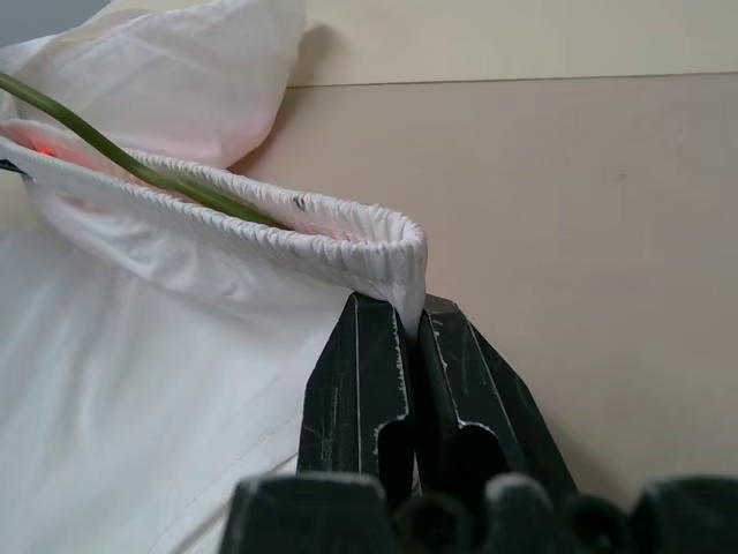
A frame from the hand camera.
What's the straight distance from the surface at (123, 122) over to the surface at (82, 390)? roughly 6.2in
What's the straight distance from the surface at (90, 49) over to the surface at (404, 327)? roughly 11.2in
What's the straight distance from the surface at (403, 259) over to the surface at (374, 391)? roughly 0.8in
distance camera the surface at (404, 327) I'd say 2.9in.
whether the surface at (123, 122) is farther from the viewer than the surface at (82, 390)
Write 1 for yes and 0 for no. 1
